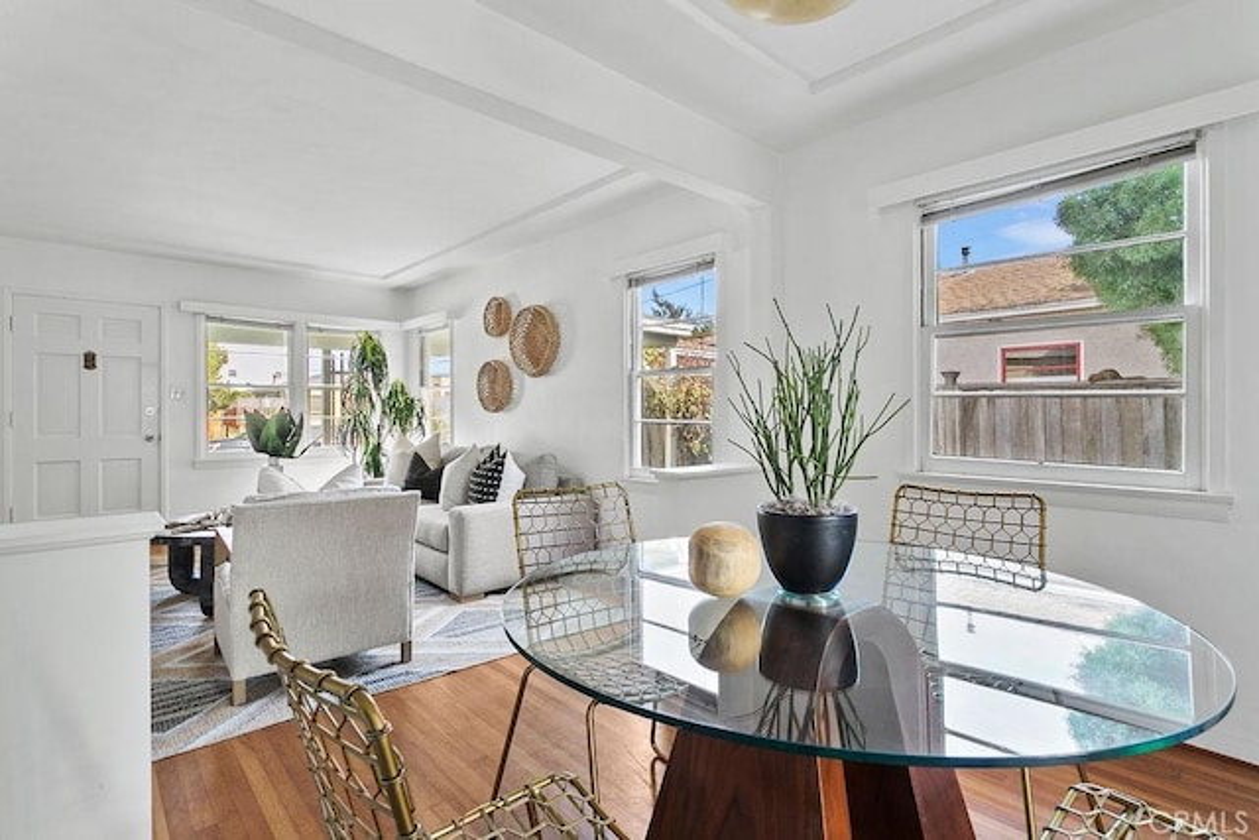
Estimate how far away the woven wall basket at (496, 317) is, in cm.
541.0
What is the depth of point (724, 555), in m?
1.396
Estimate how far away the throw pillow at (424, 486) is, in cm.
510.5
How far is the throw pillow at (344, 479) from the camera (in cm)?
396.5
